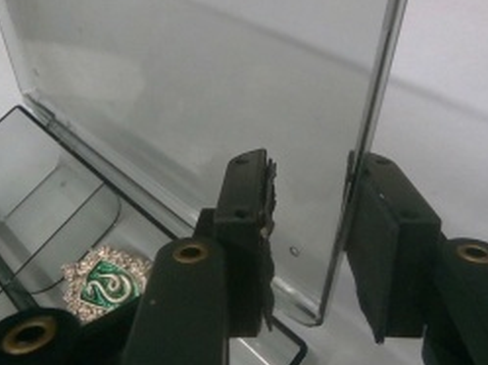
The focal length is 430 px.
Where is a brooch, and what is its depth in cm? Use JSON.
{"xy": [106, 279], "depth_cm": 19.5}
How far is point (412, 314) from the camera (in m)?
0.08
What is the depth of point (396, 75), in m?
0.22
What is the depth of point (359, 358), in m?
0.16
